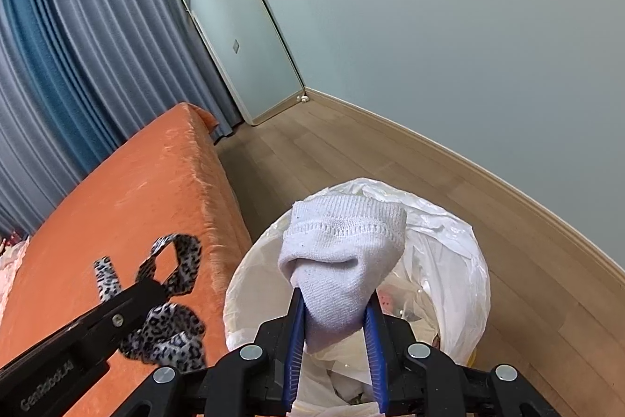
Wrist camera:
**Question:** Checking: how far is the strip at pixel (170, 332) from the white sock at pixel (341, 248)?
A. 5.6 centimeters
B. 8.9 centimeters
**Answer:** B.

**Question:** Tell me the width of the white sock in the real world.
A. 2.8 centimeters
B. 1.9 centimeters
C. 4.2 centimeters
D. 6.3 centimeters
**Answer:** C.

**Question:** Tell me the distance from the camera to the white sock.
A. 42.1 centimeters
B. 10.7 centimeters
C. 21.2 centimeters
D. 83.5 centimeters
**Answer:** B.

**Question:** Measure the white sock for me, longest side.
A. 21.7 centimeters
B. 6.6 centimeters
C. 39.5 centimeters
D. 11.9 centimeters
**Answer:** B.

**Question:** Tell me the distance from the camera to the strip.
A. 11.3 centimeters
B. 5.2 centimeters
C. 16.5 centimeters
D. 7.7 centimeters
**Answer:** A.

